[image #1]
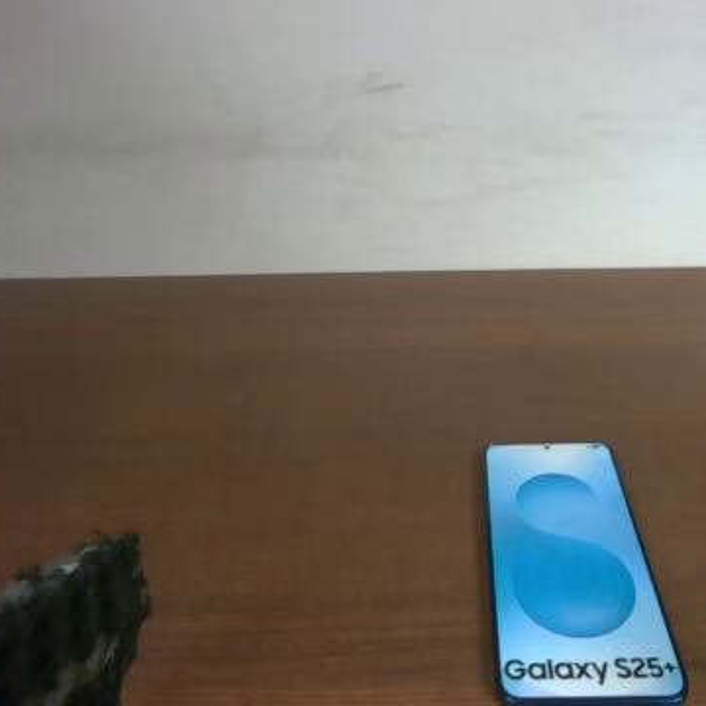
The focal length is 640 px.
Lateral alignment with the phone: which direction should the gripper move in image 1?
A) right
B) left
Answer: A
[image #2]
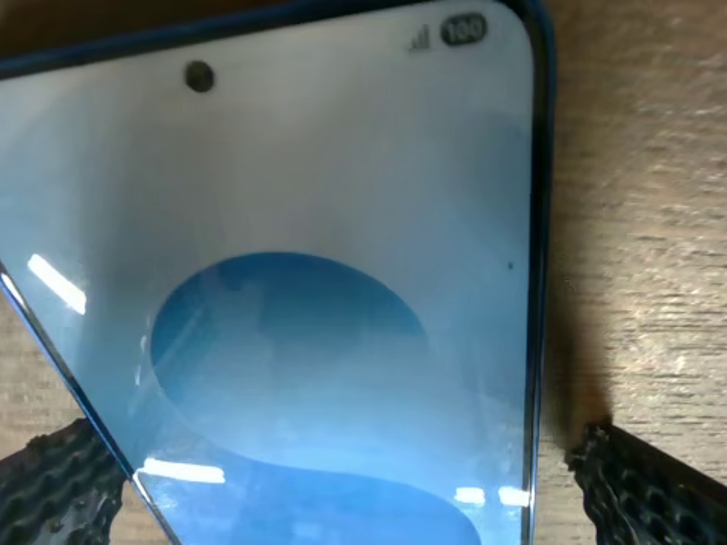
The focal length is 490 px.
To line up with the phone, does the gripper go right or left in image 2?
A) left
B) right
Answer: A
